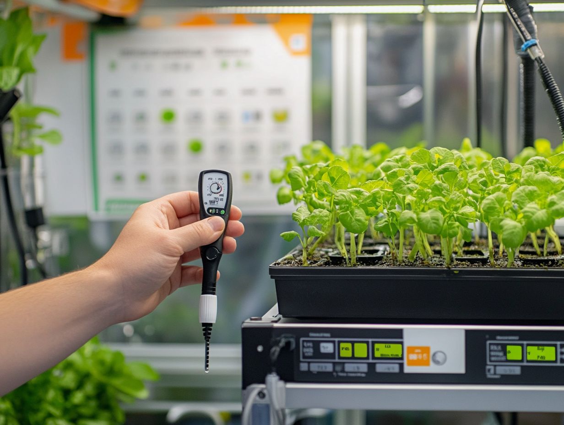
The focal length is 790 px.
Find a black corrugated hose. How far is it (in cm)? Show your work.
Pixel: (527, 100)
Opposite edges: (527, 56), (528, 145)
Span in pixels = sqrt((528 - 527)**2 + (145 - 56)**2) = 89 px
True span ~ 16.8 cm
Depth = focal length * true span / span in pixels = 790 * 16.8 / 89 = 149.1 cm
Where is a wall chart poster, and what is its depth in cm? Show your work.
Pixel: (197, 108)
Opposite edges: (92, 147), (310, 67)
Span in pixels = sqrt((310 - 92)**2 + (147 - 67)**2) = 232 px
True span ~ 65.6 cm
Depth = focal length * true span / span in pixels = 790 * 65.6 / 232 = 223.4 cm
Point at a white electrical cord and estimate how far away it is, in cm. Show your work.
Pixel: (249, 407)
Opposite edges: (243, 424), (256, 388)
Span in pixels = sqrt((256 - 243)**2 + (424 - 388)**2) = 38 px
True span ~ 5.6 cm
Depth = focal length * true span / span in pixels = 790 * 5.6 / 38 = 116.4 cm
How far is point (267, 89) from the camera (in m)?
2.205
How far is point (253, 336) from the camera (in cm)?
115.0
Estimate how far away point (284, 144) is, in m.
2.214
